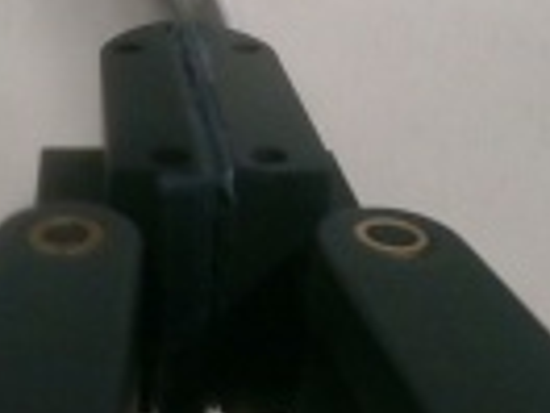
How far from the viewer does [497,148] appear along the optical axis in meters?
0.151

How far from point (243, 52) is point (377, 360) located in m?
0.050

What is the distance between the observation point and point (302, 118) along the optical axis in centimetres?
9.6

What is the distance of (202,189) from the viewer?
0.277ft

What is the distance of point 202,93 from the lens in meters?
0.098

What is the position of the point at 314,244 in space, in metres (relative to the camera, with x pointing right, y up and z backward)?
(0.003, -0.003, -0.083)

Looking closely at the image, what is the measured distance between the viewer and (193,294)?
0.283 feet

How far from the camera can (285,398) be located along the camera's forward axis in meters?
0.092

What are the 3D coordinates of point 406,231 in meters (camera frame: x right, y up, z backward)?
(0.012, -0.002, -0.087)

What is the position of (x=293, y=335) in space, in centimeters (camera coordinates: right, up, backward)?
(0.1, -1.3, -9.0)

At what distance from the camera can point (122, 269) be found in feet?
0.247

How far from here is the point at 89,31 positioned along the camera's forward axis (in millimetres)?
126

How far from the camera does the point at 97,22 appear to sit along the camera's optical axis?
0.126 m
